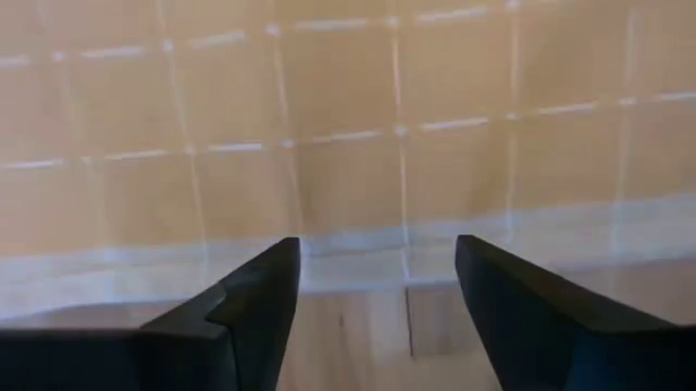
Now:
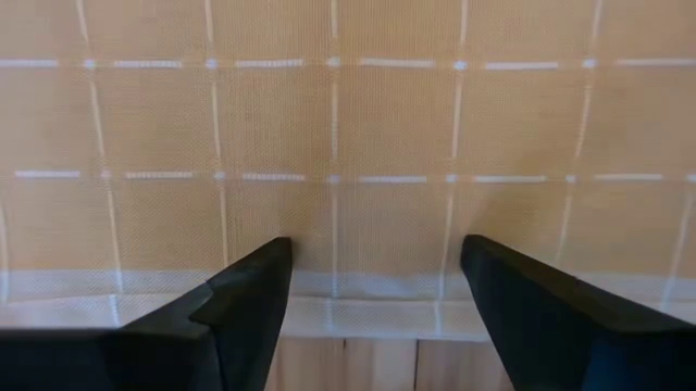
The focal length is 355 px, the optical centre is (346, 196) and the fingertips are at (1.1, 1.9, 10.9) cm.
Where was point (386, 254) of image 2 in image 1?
[351, 210]
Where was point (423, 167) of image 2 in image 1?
[372, 123]
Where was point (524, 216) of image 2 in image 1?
[474, 159]
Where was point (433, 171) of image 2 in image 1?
[382, 125]
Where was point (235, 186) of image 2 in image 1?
[204, 158]
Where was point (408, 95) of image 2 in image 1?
[350, 58]
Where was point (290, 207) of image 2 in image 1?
[256, 173]
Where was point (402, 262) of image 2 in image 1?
[368, 215]
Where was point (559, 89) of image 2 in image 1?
[488, 36]
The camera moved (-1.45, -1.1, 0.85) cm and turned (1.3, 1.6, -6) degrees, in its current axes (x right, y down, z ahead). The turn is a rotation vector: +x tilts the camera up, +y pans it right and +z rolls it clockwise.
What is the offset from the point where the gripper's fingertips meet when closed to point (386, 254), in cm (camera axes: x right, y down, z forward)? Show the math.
Same point in image 1: (351, 210)
Lens distortion: small
Corrected for the turn = (351, 210) rotated by (-1.3, -1.6, 6) degrees = (339, 218)
Shift in x = 339 - 386 = -47 px
Pixels from centre = 339 - 346 = -7 px
Depth = (focal length · move right - pixels from centre · move ahead) / shift = (355 · (-1.45) - (-7) · 0.85) / (-47) = (-514.75 - (-5.95)) / (-47) = -508.8 / (-47) = 10.8 cm
Right of the camera = (x - centre x) · depth / focal length = (386 - 346) · 10.8 / 355 = 1.2 cm
Down from the camera = (y - centre y) · depth / focal length = (254 - 196) · 10.8 / 355 = 1.8 cm
Offset = (right, down, depth) - fingertips = (1.2, 1.8, 10.8) - (1.1, 1.9, 10.9) = (0.1, -0.1, -0.1) cm
Between the fingers? yes
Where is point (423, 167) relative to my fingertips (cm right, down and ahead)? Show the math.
Same point in image 1: (372, 123)
Lens distortion: small
Corrected for the turn = (372, 123) rotated by (-1.3, -1.6, 6) degrees = (369, 134)
Shift in x = 369 - 423 = -54 px
Pixels from centre = 369 - 346 = 23 px
Depth = (focal length · move right - pixels from centre · move ahead) / shift = (355 · (-1.45) - 23 · 0.85) / (-54) = (-514.75 - 19.55) / (-54) = -534.3 / (-54) = 9.9 cm
Right of the camera = (x - centre x) · depth / focal length = (423 - 346) · 9.9 / 355 = 2.1 cm
Down from the camera = (y - centre y) · depth / focal length = (167 - 196) · 9.9 / 355 = -0.8 cm
Offset = (right, down, depth) - fingertips = (2.1, -0.8, 9.9) - (1.1, 1.9, 10.9) = (1.0, -2.7, -1.0) cm
Between the fingers? no
